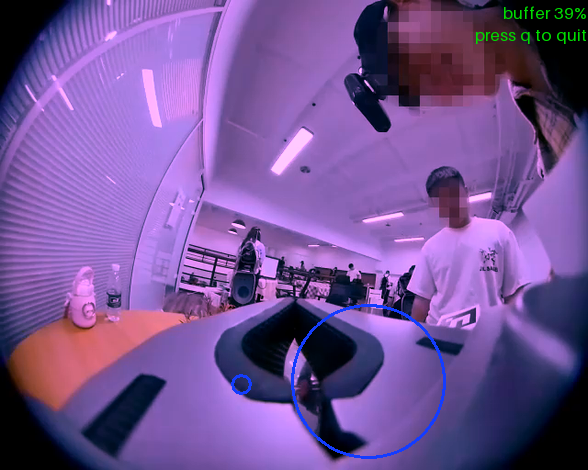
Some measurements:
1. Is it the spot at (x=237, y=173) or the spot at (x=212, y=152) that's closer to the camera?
the spot at (x=212, y=152)
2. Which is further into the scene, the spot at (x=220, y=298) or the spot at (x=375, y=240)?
the spot at (x=375, y=240)
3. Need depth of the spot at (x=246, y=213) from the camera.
11.5 feet
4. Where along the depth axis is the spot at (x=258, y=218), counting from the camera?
12.0 feet
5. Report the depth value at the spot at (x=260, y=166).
12.2 feet
